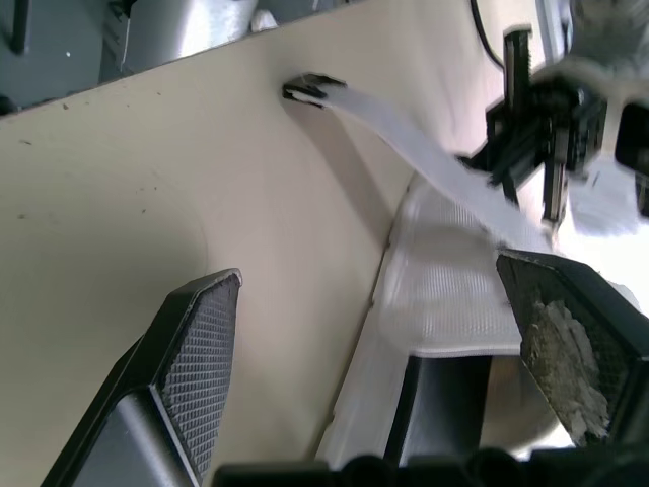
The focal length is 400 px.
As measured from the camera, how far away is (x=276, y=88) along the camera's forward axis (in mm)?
140

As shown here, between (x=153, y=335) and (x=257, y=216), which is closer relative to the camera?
(x=153, y=335)

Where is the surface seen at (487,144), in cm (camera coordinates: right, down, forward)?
(8.4, -5.2, 20.4)

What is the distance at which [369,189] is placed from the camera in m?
0.179

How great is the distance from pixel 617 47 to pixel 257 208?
230mm

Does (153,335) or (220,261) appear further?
(220,261)

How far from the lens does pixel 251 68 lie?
0.131 meters

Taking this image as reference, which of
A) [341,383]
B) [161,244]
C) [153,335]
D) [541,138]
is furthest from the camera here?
[541,138]

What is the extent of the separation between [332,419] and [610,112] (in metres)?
0.199

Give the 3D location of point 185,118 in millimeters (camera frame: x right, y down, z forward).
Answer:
(-39, -35, 109)

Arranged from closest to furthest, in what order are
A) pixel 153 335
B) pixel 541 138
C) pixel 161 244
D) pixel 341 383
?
1. pixel 153 335
2. pixel 161 244
3. pixel 341 383
4. pixel 541 138

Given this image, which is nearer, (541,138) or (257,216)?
(257,216)

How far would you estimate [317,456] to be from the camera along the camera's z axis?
0.426ft

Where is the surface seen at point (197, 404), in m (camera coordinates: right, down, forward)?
(-0.023, 0.029, 0.070)

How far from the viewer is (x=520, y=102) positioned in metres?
0.203

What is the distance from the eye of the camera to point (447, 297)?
0.527 ft

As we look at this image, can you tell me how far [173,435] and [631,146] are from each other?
239 mm

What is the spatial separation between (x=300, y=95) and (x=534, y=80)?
14.0 centimetres

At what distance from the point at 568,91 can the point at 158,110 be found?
0.201m

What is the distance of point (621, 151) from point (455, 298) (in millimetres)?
134

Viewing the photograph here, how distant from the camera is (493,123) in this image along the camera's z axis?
21.0 cm

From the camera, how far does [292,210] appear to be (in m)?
0.136

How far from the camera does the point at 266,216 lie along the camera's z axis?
0.126 meters
